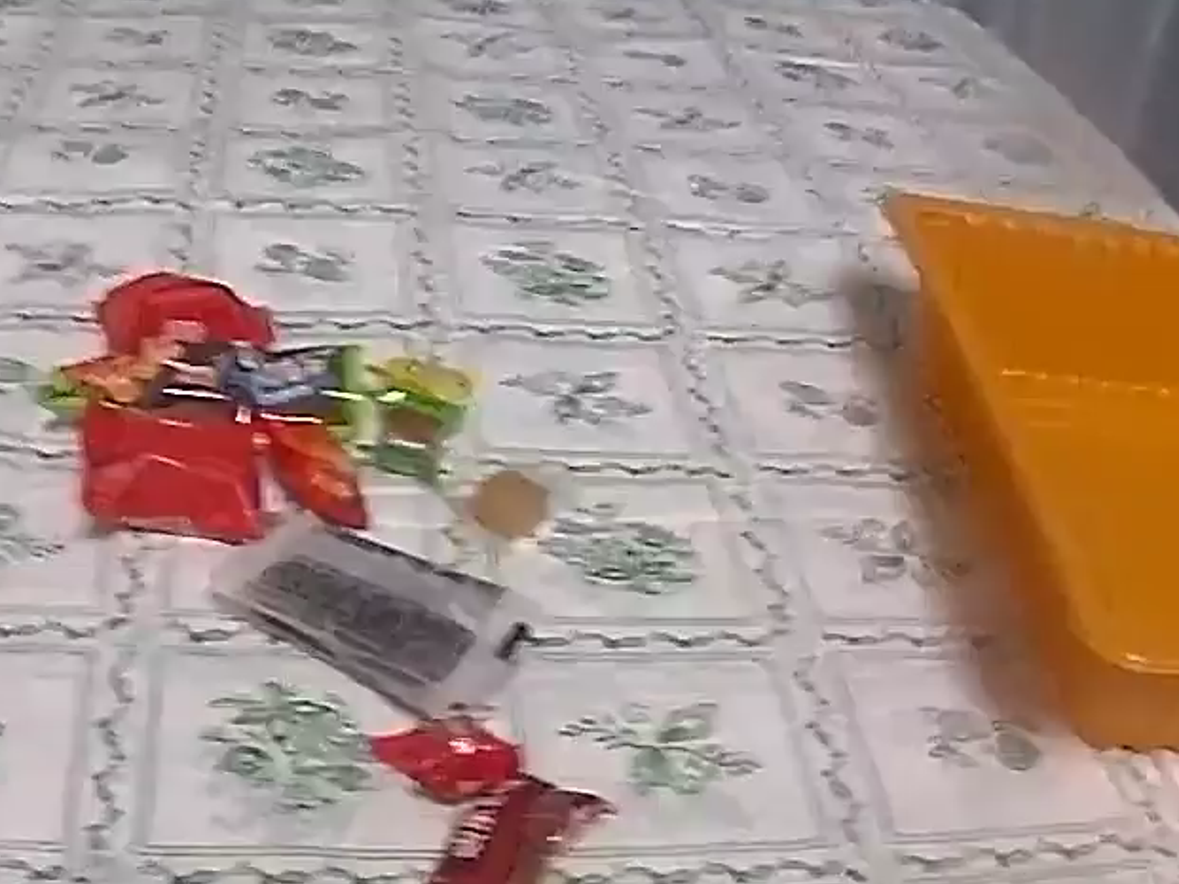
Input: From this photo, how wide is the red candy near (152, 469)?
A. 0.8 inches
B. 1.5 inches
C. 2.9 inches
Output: B. 1.5 inches
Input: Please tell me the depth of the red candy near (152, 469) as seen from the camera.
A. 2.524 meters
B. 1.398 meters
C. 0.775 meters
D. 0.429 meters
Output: D. 0.429 meters
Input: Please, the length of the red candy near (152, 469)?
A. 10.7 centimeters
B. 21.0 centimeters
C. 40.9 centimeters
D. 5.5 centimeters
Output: D. 5.5 centimeters
